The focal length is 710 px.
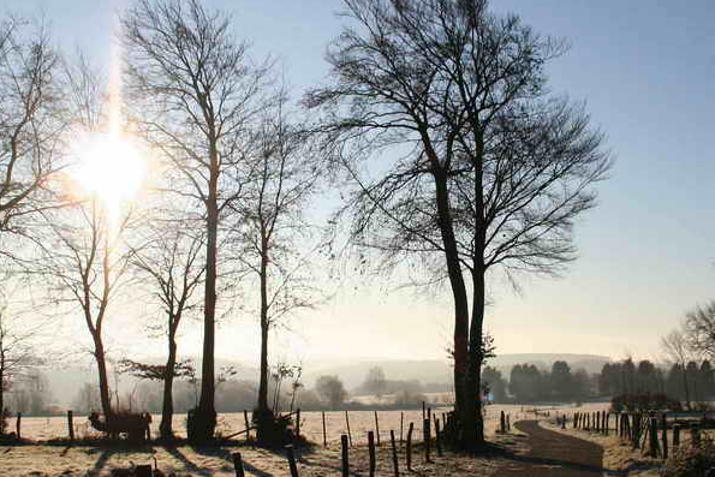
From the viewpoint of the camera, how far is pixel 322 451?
1029 inches

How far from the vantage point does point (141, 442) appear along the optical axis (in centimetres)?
2694

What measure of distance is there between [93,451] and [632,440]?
19873 mm

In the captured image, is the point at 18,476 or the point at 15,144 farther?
the point at 15,144

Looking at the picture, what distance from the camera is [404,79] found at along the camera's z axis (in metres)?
23.9

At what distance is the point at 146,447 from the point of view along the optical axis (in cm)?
2545

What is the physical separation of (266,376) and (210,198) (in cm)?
1075

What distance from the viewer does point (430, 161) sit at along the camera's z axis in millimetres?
24674

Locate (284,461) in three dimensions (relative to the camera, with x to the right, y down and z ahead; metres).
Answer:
(-2.16, 6.60, 20.50)

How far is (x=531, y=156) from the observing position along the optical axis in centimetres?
2483

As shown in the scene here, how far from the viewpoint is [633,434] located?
26480mm

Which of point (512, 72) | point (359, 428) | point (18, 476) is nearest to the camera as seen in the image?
point (18, 476)

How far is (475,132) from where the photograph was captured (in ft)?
80.0

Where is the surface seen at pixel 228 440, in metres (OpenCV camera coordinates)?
(-5.15, 8.10, 27.95)

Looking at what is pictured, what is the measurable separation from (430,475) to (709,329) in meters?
60.7

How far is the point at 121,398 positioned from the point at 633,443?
24.7 metres

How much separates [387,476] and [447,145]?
488 inches

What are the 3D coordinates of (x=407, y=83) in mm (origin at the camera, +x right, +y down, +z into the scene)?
(1682, -5101, 23981)

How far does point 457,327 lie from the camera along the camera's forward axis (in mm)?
24876

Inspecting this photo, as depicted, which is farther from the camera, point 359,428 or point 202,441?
point 359,428

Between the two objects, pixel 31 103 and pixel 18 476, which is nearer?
pixel 18 476

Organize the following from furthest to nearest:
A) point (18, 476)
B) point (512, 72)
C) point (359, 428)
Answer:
point (359, 428) > point (512, 72) > point (18, 476)

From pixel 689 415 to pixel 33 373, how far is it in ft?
170
